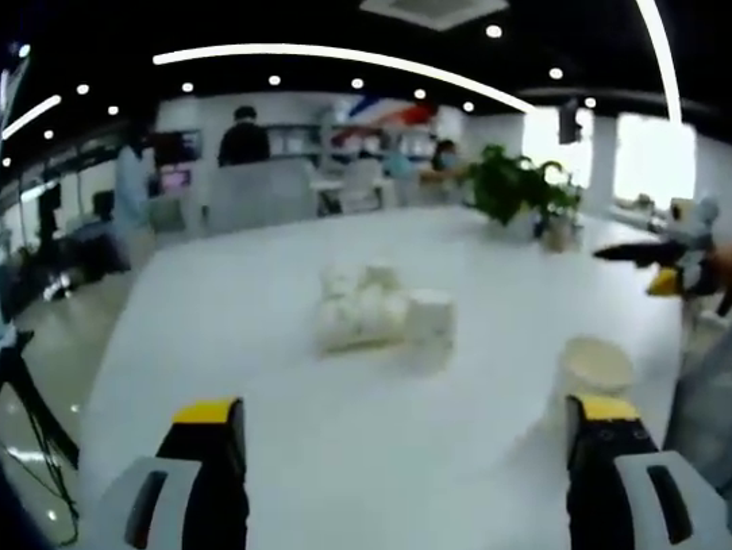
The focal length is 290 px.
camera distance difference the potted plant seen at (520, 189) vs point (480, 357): 39.8 centimetres
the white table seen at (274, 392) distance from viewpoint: 28.2 centimetres
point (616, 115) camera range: 308.6 centimetres
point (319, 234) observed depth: 92.1 centimetres
